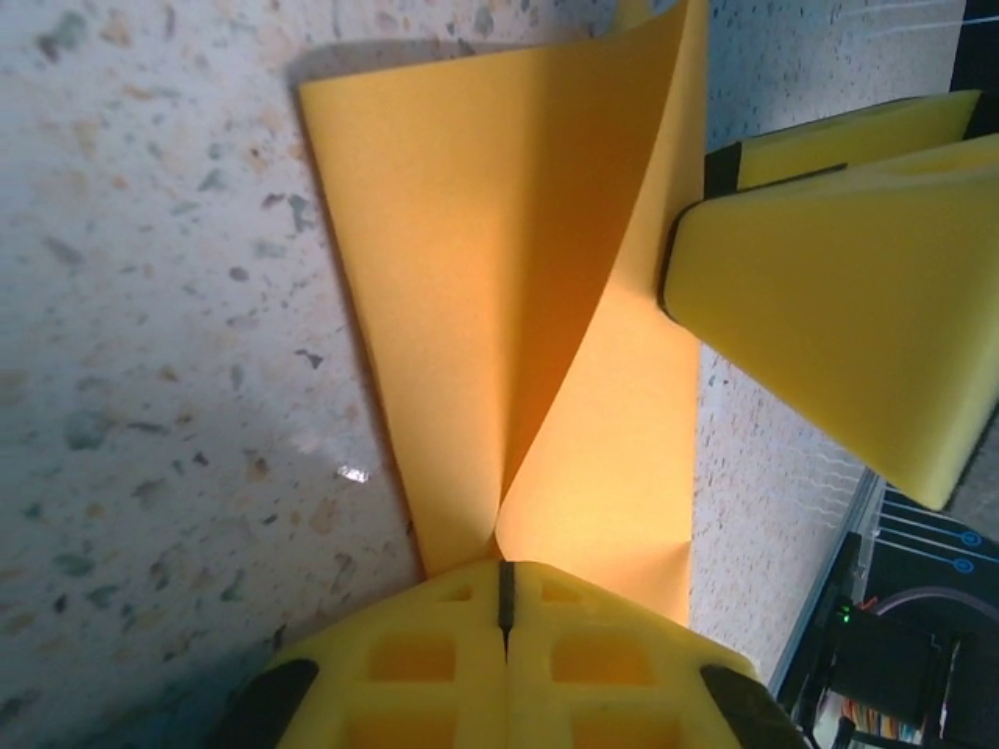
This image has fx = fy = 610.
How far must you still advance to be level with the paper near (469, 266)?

I'd say 0.6 cm.

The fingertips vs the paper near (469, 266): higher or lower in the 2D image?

In the 2D image, the fingertips appear lower than the paper near (469, 266).

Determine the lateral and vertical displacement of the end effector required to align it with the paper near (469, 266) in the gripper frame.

Shift 0.5 cm to the left and 5.0 cm up.

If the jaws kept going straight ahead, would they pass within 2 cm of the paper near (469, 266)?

No

